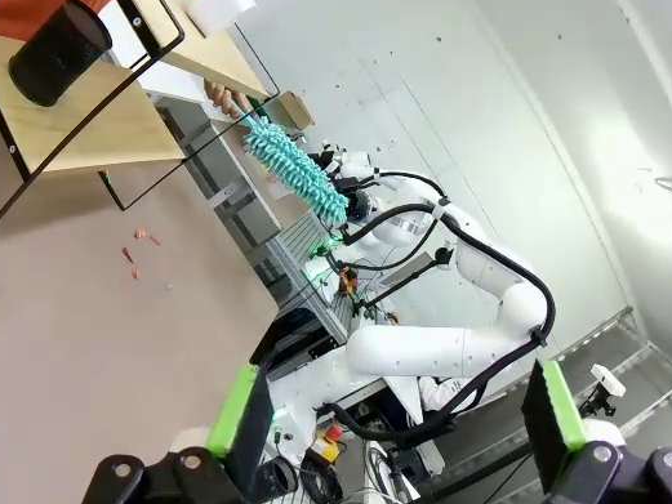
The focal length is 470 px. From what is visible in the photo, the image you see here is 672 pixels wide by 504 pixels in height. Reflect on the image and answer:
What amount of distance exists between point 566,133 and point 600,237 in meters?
1.000

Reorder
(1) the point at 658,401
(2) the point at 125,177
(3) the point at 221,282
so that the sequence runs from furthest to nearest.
(1) the point at 658,401
(3) the point at 221,282
(2) the point at 125,177

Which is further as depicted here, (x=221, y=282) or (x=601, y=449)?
(x=221, y=282)

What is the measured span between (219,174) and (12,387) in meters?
3.218

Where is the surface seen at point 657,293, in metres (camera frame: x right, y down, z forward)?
(2.417, 0.320, 2.938)

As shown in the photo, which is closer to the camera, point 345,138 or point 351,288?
point 351,288

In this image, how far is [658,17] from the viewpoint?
149.2cm

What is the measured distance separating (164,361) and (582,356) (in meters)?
3.943

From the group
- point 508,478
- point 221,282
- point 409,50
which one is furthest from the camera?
point 409,50

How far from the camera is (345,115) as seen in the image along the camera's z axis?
3546mm

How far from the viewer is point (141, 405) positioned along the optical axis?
0.575 m

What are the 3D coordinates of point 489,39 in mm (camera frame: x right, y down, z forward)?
(1194, -1654, 3251)

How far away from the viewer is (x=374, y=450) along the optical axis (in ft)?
4.327

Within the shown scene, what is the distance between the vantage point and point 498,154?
3472 millimetres

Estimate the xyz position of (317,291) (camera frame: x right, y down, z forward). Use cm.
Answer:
(-8.4, 18.6, 217.4)

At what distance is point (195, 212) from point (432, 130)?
9.091 ft

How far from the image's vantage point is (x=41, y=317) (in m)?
0.492

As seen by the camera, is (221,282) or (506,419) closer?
(221,282)

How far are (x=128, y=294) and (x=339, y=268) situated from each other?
160.7cm

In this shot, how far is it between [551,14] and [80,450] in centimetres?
296.9

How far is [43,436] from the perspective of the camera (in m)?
0.400

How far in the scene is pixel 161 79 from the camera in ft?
5.068

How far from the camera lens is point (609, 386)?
0.575 metres
